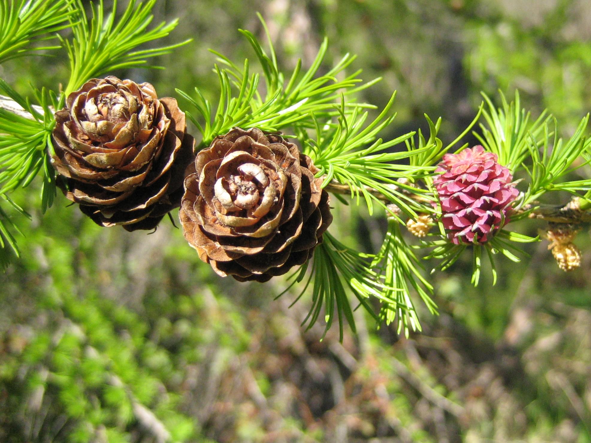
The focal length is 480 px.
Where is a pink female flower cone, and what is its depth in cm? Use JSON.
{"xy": [474, 195], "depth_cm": 7.8}
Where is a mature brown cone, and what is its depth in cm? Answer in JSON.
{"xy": [253, 205], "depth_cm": 7.5}
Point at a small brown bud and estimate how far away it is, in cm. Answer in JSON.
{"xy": [564, 246], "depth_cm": 8.8}
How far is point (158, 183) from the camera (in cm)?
8.1
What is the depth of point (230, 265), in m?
0.078
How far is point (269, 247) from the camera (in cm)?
7.6
